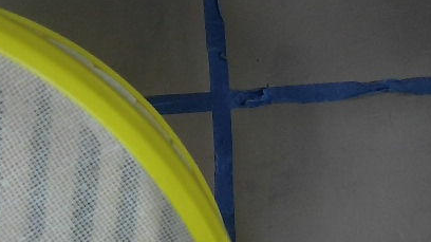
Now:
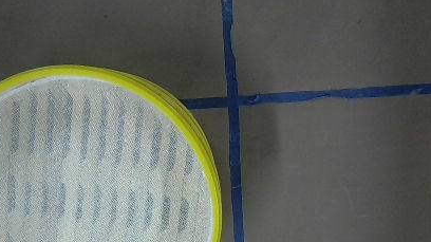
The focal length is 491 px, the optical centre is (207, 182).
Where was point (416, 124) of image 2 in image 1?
out of view
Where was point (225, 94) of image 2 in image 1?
[207, 88]
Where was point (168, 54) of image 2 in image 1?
[98, 11]
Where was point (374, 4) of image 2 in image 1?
out of view
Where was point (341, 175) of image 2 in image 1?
[404, 226]
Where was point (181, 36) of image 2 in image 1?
out of view
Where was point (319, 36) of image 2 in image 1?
out of view
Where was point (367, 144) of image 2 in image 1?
out of view
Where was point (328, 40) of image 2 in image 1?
out of view
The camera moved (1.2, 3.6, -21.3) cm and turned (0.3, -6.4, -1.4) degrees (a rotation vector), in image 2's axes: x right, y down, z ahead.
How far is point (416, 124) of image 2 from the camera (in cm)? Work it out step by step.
Same point in image 1: out of view, so can't triangulate
Estimated depth ≈ 47.3 cm
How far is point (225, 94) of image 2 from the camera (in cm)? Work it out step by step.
Same point in image 1: (207, 88)
Lens distortion: small
With the camera's turn undone = (207, 88) rotated by (-0.3, 6.4, 1.4) degrees = (264, 91)
Disparity in x = 264 − 225 = 39 px
Pixels from centre = 264 − 207 = 57 px
Depth = (focal length × move right − pixels from centre × move ahead) ÷ disparity = (491 × 1.2 − 57 × (-21.3)) ÷ 39 = (589.2 − (-1214.1)) ÷ 39 = 1803.3 ÷ 39 = 46.2 cm
